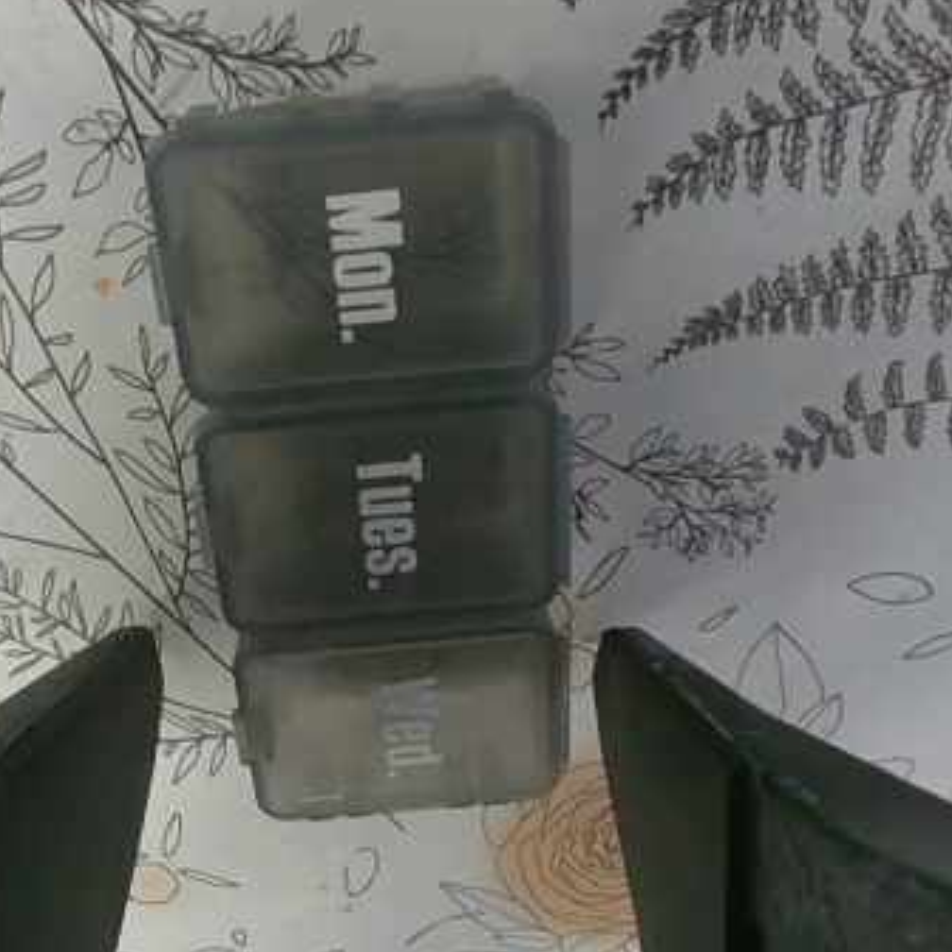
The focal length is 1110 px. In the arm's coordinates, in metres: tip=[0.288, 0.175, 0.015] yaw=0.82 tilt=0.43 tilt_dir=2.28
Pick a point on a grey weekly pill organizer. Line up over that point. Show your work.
Grey weekly pill organizer: at (361, 250)
Going straight down, the gripper lands at: (369, 660)
Error right in the image ~ -0.001 m
Error up in the image ~ 0.059 m
Image right, in the arm's axes = (cos(yaw), sin(yaw)) = (cos(0.82), sin(0.82)) = (0.682, 0.731)
Image up, in the arm's axes = (-sin(yaw), cos(yaw)) = (-0.731, 0.682)
Move = error right * image right + error up * image up = -0.001 * (0.682, 0.731) + 0.059 * (-0.731, 0.682) = (-0.044, 0.040) m
Goal = tip + move = (0.288, 0.175) + (-0.044, 0.040) = (0.244, 0.215) m
Distance to move = sqrt((-0.044)**2 + 0.040**2) = 0.059 m
Already lined up (within 0.02 m)? 0.059 >= 0.02, so no
